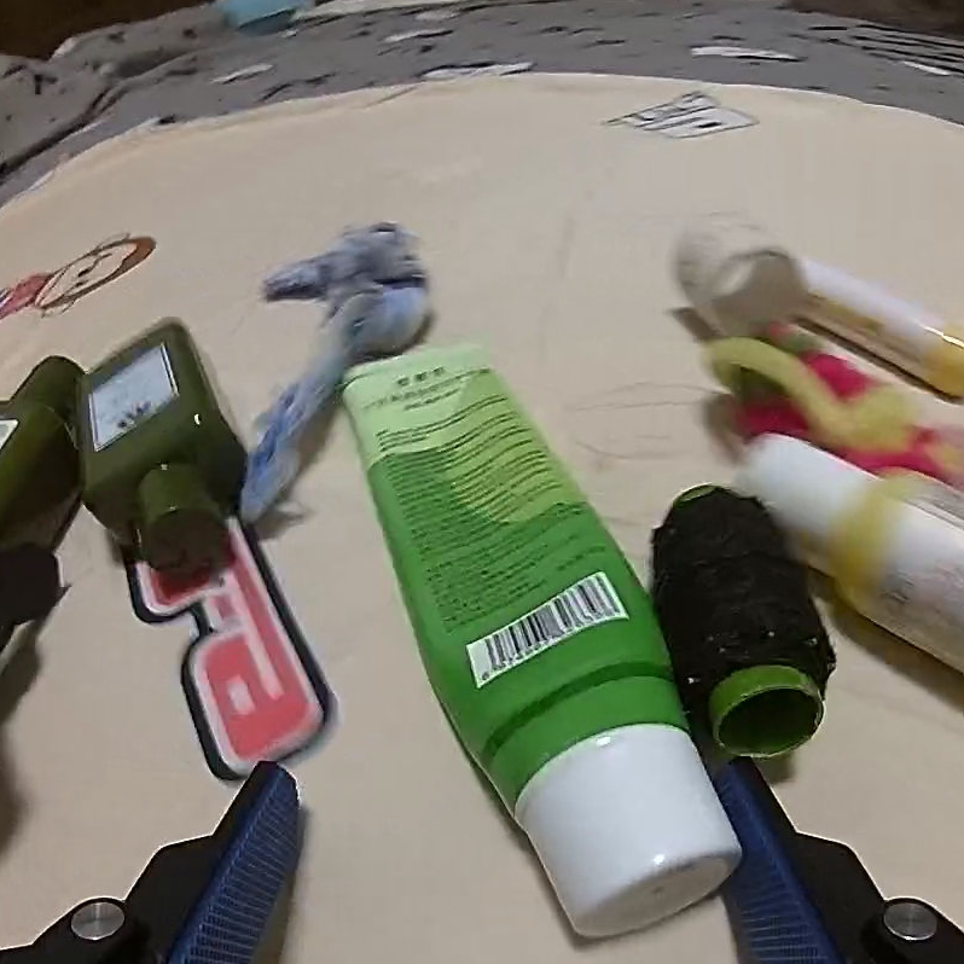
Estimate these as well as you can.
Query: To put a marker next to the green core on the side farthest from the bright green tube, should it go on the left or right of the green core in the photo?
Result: Right
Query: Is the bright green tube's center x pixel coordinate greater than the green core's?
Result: No
